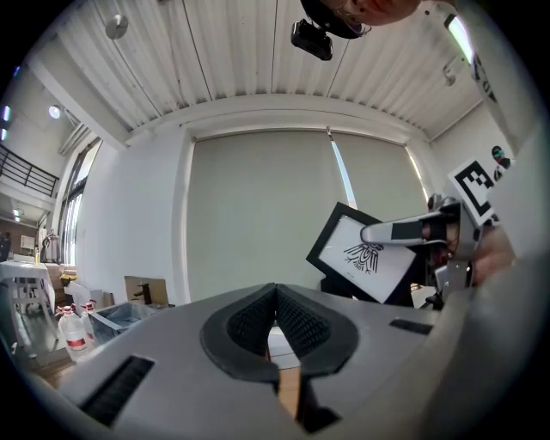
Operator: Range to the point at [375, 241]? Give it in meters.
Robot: Depth: 0.145 meters.
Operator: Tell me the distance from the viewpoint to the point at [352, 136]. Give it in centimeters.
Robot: Depth: 157.9 centimeters.
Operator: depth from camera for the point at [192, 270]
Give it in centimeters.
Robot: 107.1 centimeters, roughly.
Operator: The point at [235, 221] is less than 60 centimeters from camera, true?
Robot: nope
